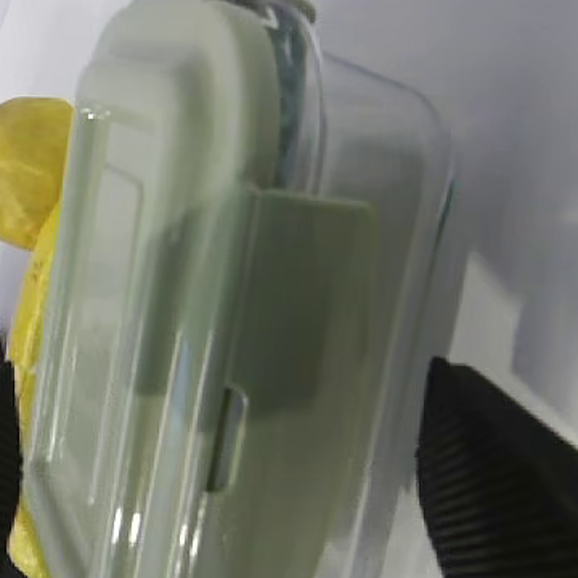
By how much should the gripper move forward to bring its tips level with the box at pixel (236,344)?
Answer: 1.1 cm in the pointing direction.
